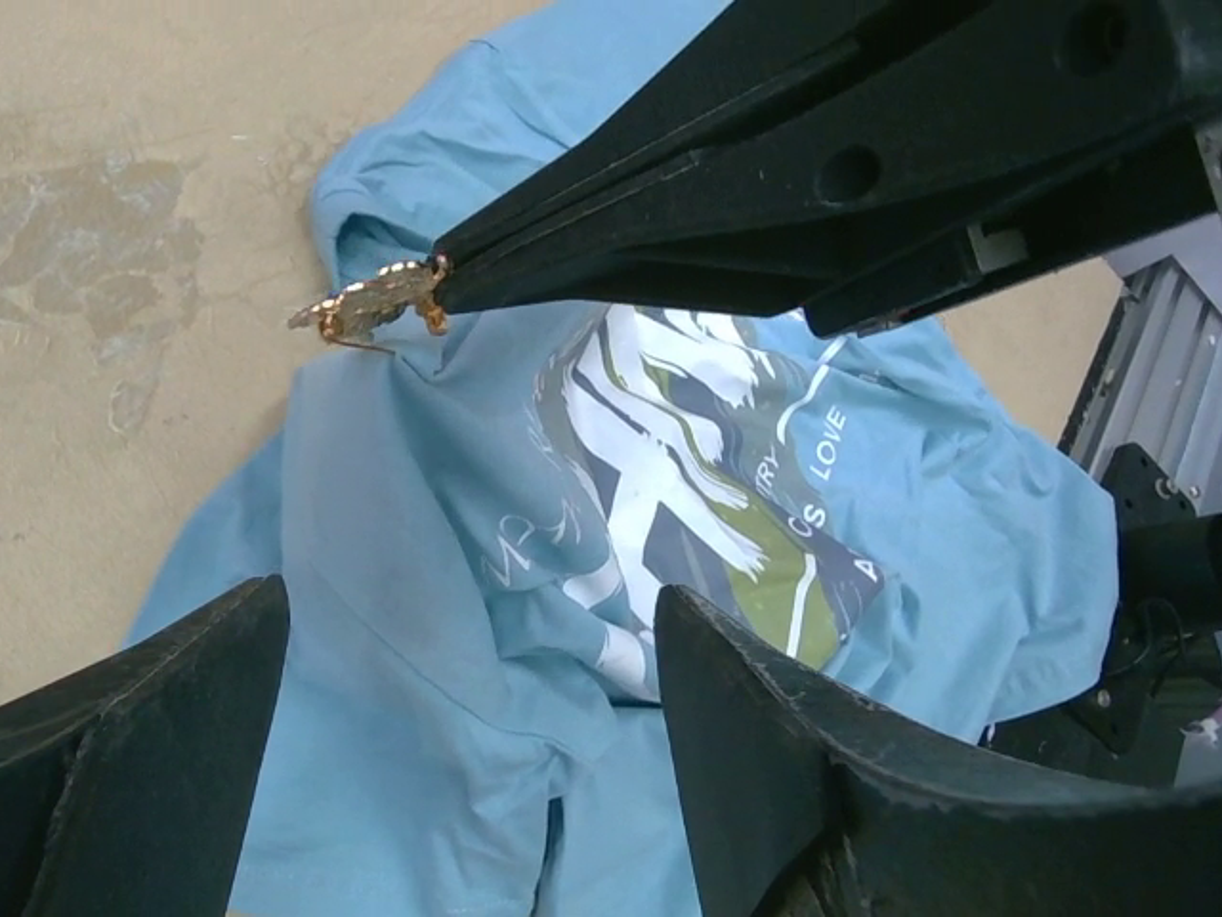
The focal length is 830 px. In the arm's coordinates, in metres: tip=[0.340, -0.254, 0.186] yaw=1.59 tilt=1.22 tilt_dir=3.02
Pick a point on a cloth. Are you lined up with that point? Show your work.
Cloth: at (520, 530)
Spot straight below the gripper: (326, 673)
Gap right in the picture: about 0.056 m
Gap up in the picture: about 0.047 m
Picture right, in the arm's axes = (cos(yaw), sin(yaw)) = (cos(1.59), sin(1.59)) = (-0.019, 1.000)
Picture up, in the arm's axes = (-sin(yaw), cos(yaw)) = (-1.000, -0.019)
Move = gap right * picture right + gap up * picture up = 0.056 * (-0.019, 1.000) + 0.047 * (-1.000, -0.019) = (-0.048, 0.055) m
Goal = tip + move = (0.340, -0.254) + (-0.048, 0.055) = (0.292, -0.199) m
Length of the move = sqrt((-0.048)^2 + 0.055^2) = 0.073 m
Lined up (within 0.02 m)? 0.073 >= 0.02, so no
